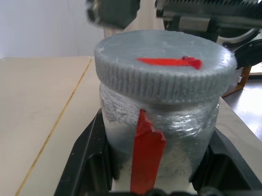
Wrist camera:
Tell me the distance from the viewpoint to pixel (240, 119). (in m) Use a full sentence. The camera's distance to pixel (240, 119) comes out to 0.311 m.
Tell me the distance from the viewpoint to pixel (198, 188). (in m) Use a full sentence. The camera's distance to pixel (198, 188) comes out to 0.067 m.
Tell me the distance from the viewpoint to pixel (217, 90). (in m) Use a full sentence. The camera's distance to pixel (217, 90) comes out to 0.052 m.
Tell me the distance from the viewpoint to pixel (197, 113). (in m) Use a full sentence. The camera's distance to pixel (197, 113) comes out to 0.053 m.
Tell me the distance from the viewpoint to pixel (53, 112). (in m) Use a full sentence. The camera's distance to pixel (53, 112) comes out to 0.351 m.
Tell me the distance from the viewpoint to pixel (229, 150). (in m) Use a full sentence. The camera's distance to pixel (229, 150) comes out to 0.061 m.
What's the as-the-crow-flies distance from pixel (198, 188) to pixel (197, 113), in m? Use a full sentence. Going straight from pixel (198, 188) to pixel (197, 113) covers 0.037 m.
